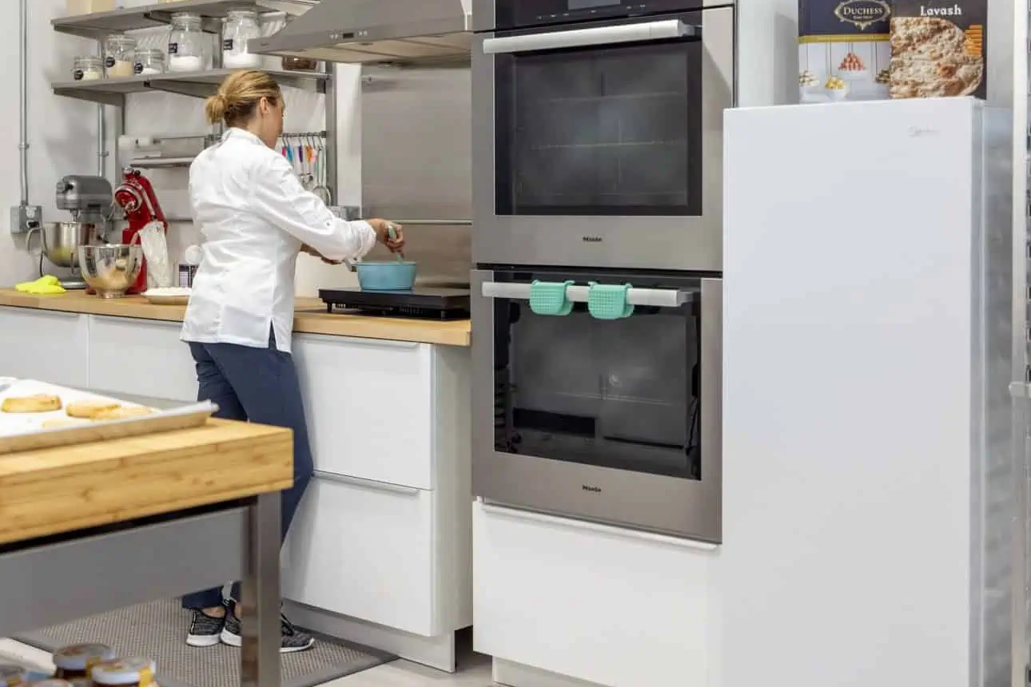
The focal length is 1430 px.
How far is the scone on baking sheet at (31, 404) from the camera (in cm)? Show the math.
Endpoints: (1, 405), (62, 402)
Real span ≈ 8.6 cm
Span in pixels = √((62 − 1)² + (405 − 402)²) = 61 px
Depth = focal length × real span ÷ span in pixels = 1430 × 8.6 ÷ 61 = 201.6 cm
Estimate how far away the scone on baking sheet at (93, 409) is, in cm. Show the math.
Endpoints: (65, 407), (119, 409)
Real span ≈ 7.3 cm
Span in pixels = √((119 − 65)² + (409 − 407)²) = 54 px
Depth = focal length × real span ÷ span in pixels = 1430 × 7.3 ÷ 54 = 193.3 cm
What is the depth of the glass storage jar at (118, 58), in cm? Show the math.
Endpoints: (120, 34), (120, 77)
Real span ≈ 15.1 cm
Span in pixels = 77 − 34 = 43 px
Depth = focal length × real span ÷ span in pixels = 1430 × 15.1 ÷ 43 = 502.2 cm
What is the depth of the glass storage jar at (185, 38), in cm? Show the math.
Endpoints: (187, 12), (187, 71)
Real span ≈ 19.4 cm
Span in pixels = 71 − 12 = 59 px
Depth = focal length × real span ÷ span in pixels = 1430 × 19.4 ÷ 59 = 470.2 cm
